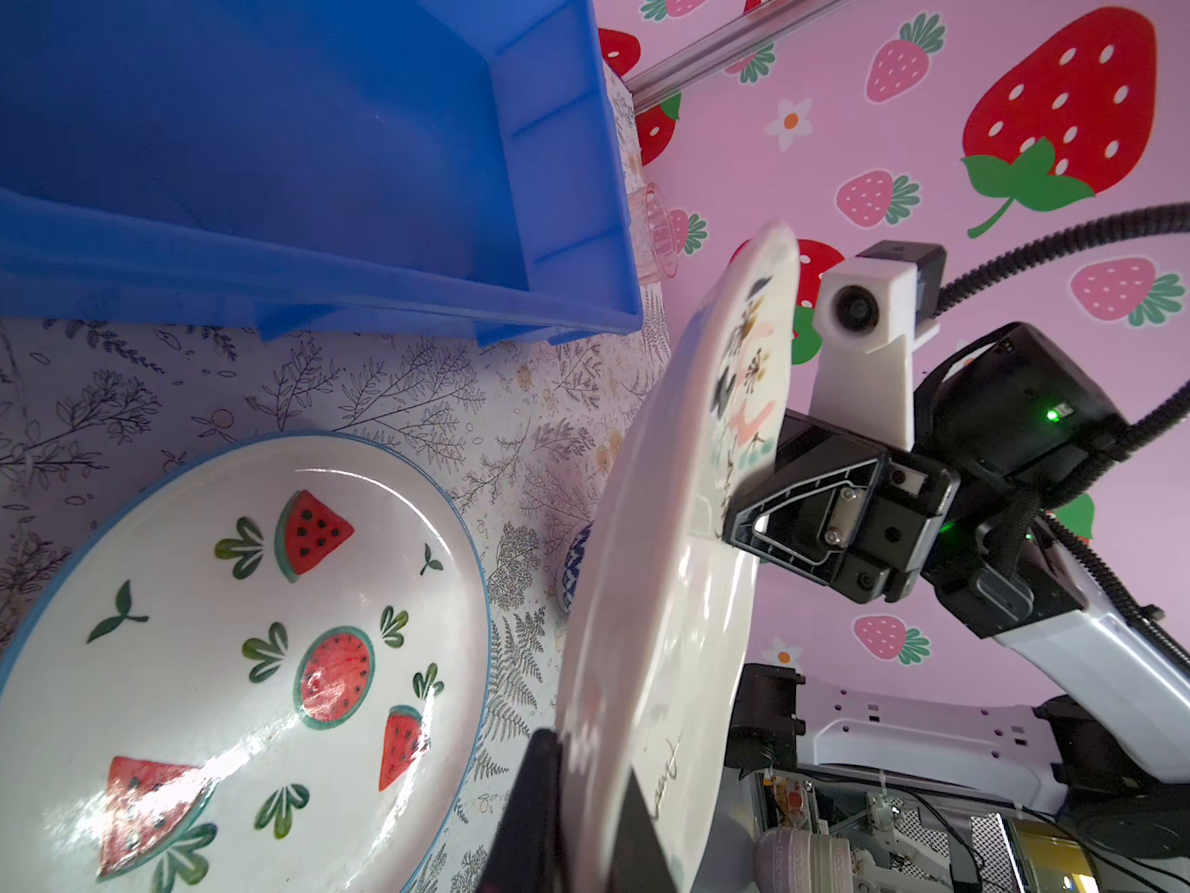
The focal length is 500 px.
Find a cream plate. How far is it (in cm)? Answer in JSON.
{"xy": [228, 727], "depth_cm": 18.8}
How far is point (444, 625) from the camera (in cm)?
28.6
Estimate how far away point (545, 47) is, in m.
0.392
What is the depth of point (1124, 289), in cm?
56.4
